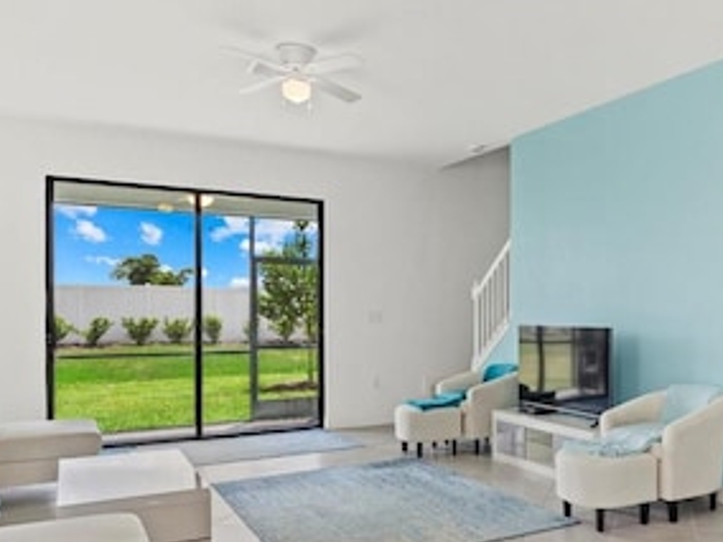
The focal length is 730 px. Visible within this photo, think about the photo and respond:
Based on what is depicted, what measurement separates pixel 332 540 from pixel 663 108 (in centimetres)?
362

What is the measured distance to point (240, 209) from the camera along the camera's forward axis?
25.2ft

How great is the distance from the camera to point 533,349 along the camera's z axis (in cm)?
564

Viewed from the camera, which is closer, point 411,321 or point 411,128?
point 411,128

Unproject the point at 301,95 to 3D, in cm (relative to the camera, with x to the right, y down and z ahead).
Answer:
(-33, -109, 480)

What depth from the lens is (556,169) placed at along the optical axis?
20.1 ft

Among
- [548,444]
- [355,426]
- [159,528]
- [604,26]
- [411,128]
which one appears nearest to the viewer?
[159,528]

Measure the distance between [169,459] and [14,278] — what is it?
10.6ft

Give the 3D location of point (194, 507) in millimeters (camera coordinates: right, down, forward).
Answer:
(-724, 1084, 3449)

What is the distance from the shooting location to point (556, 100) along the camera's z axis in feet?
18.2

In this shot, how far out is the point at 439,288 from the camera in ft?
27.1

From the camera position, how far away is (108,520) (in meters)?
2.73

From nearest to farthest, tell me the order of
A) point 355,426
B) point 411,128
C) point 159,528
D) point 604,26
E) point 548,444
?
point 159,528 → point 604,26 → point 548,444 → point 411,128 → point 355,426

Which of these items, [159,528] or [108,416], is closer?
[159,528]

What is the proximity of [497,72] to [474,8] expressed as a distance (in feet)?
3.49

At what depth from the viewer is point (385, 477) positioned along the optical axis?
5.29 m

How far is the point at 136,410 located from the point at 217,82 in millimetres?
3550

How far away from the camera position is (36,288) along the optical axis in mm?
6925

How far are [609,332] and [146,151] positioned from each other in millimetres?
4562

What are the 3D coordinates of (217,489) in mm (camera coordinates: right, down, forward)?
(-933, 1505, 5154)

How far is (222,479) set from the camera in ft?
17.9

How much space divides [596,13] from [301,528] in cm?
328

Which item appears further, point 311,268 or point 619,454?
point 311,268
